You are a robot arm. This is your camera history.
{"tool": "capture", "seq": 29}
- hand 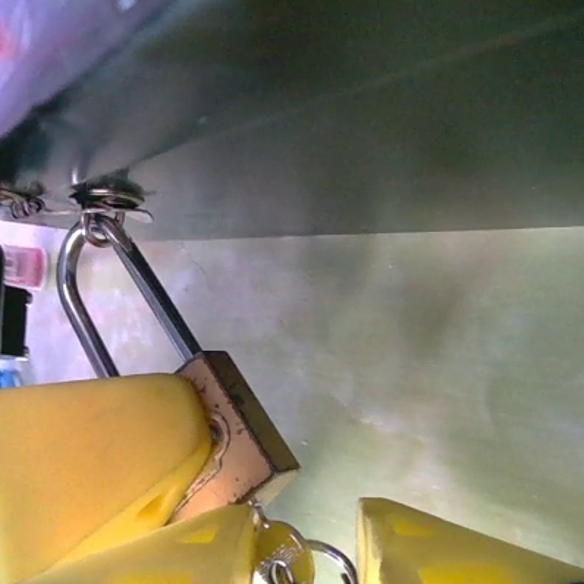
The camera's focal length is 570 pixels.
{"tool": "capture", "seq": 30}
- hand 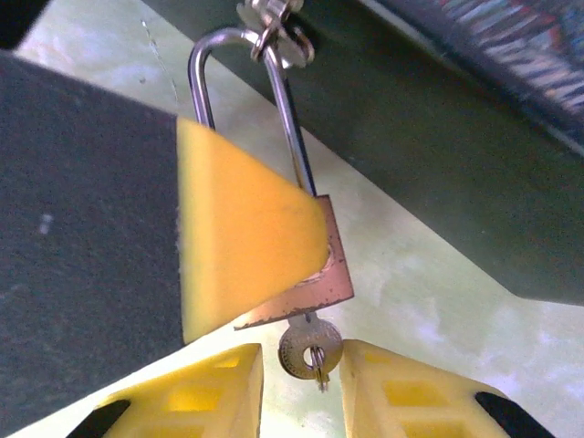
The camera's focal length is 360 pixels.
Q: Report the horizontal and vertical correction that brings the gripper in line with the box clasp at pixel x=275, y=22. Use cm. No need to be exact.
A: Left: 1 centimetre / up: 8 centimetres.
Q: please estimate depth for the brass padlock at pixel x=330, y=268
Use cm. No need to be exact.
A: ~8 centimetres.
